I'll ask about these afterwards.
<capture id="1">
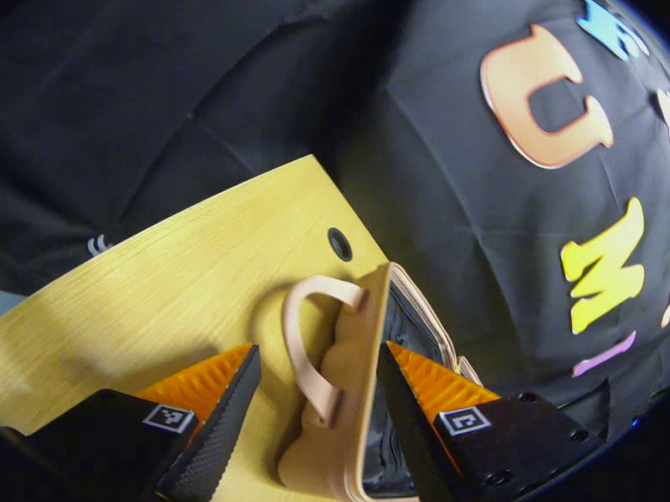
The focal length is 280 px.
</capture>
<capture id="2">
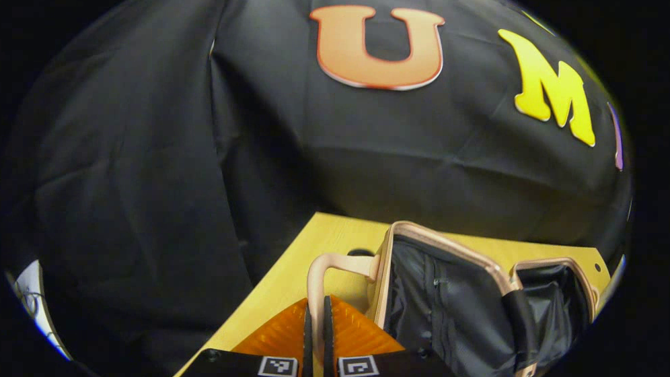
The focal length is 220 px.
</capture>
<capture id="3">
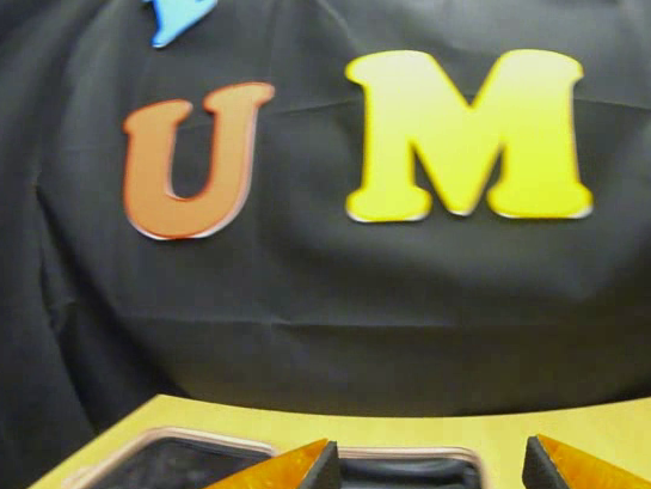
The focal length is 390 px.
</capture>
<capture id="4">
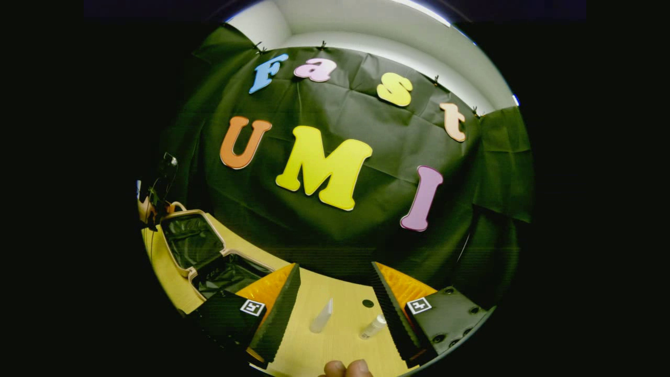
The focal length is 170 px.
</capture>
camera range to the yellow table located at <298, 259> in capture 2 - 0.303 meters
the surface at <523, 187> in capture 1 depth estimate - 0.384 meters
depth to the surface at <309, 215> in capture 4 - 0.783 meters
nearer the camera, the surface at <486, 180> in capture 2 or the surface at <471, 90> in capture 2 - The surface at <471, 90> in capture 2
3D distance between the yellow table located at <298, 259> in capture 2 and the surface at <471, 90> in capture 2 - 0.479 meters
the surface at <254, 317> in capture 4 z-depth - 0.058 meters
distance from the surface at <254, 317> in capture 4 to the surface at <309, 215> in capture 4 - 0.728 meters
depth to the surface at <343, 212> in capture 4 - 0.765 meters
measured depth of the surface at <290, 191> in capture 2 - 0.490 meters
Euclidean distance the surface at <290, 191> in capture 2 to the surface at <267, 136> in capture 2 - 0.154 meters
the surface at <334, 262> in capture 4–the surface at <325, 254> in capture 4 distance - 0.072 meters
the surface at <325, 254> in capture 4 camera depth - 0.810 meters
